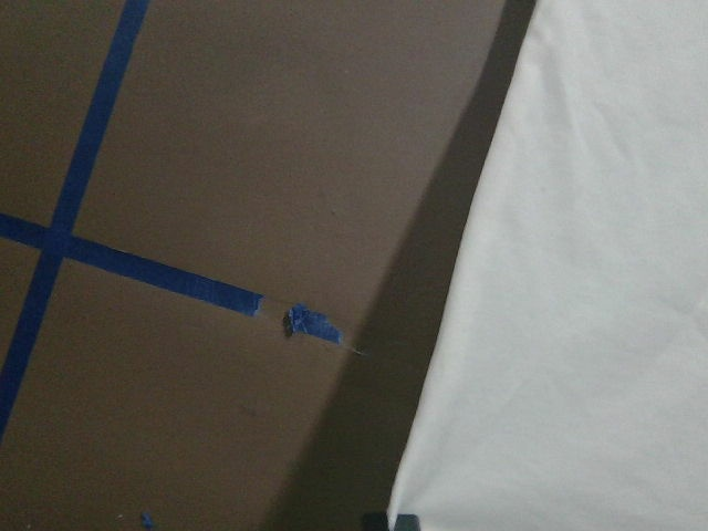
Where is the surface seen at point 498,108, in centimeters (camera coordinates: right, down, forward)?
(6.2, -6.8, 22.1)

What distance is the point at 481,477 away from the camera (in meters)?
0.206

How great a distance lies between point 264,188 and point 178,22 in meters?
0.082

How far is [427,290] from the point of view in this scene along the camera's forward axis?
217 mm

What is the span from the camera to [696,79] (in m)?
0.219

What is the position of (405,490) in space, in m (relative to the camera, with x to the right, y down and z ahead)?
(0.020, 0.087, 0.202)

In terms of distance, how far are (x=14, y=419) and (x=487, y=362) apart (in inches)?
7.86

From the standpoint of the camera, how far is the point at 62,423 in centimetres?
21.6

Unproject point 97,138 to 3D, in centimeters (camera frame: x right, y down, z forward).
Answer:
(-11.0, -5.6, 22.1)

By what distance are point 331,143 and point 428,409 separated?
4.66 inches

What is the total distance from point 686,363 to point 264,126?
0.203 m

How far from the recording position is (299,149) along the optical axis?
0.724 feet

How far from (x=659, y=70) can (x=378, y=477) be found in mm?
210

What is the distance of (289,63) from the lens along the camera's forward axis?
0.222 meters

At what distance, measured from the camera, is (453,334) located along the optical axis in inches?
8.37

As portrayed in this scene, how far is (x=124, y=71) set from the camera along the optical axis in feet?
0.730

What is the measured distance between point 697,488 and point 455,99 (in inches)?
7.53

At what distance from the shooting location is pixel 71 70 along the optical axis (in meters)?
0.222
